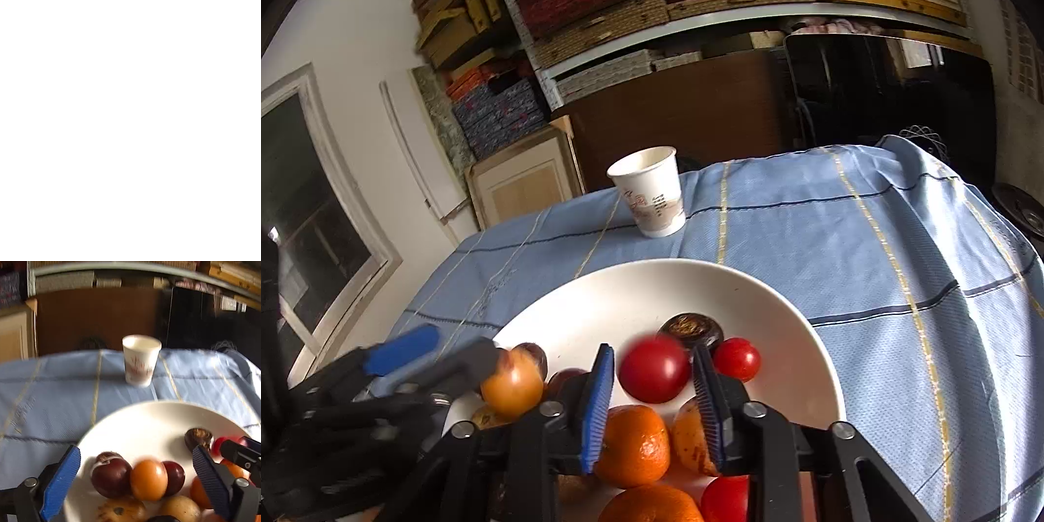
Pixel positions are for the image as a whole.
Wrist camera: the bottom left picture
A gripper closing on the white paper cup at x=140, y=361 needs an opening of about 6 centimeters.
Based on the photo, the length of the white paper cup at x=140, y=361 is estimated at 11 centimeters.
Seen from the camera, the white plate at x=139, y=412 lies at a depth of 24 centimeters.
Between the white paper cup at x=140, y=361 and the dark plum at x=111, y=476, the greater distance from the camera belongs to the white paper cup.
